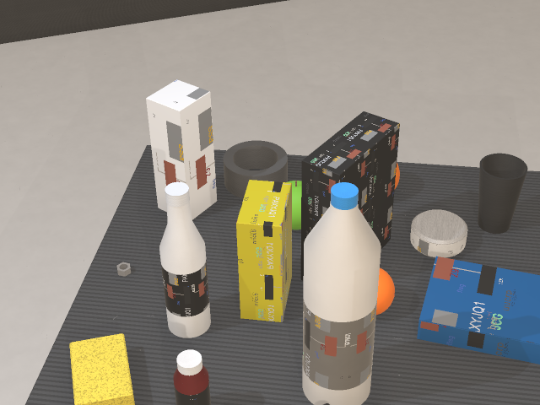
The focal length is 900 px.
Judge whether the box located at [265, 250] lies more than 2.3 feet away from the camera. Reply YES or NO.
YES
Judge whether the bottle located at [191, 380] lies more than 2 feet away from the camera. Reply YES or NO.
YES
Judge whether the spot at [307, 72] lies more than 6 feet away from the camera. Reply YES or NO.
YES
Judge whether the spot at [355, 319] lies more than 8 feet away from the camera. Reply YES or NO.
NO
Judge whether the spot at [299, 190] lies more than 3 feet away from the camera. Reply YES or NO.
YES
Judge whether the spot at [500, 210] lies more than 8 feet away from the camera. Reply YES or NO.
NO
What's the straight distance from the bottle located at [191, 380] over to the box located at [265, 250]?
about 0.7 feet
